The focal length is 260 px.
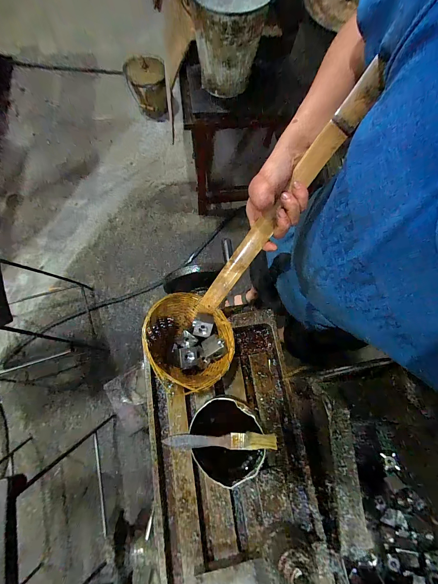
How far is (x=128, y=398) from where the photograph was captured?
1037mm

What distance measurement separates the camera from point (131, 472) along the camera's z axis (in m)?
1.129

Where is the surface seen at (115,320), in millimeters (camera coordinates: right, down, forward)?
(-521, 145, 1291)

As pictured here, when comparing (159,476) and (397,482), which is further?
(397,482)

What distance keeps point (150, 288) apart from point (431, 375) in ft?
4.110

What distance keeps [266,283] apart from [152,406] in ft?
1.557

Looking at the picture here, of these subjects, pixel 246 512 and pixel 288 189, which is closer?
pixel 288 189

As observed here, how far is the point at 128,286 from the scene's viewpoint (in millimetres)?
1377

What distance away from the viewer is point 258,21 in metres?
0.724

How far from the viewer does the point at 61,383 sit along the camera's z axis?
1.232 metres

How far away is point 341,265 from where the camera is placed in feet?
1.095

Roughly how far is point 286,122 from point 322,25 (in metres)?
0.336

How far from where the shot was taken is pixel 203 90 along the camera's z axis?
88.8 centimetres

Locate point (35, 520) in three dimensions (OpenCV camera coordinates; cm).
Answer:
(-75.6, 94.0, 105.3)

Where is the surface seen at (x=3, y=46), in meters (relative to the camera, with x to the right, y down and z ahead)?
(-1.527, -1.738, 1.809)

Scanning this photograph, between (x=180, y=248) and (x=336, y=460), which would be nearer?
(x=336, y=460)

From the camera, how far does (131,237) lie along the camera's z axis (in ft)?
4.575

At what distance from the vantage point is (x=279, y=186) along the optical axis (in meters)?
0.315

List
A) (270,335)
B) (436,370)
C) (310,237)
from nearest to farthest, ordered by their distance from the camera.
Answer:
1. (436,370)
2. (310,237)
3. (270,335)

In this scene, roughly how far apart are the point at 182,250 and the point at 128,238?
11.73 inches

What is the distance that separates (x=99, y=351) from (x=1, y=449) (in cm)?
55.5

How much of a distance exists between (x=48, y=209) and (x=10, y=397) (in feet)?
3.319

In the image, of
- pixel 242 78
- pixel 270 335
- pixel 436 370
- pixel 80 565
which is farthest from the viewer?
pixel 80 565
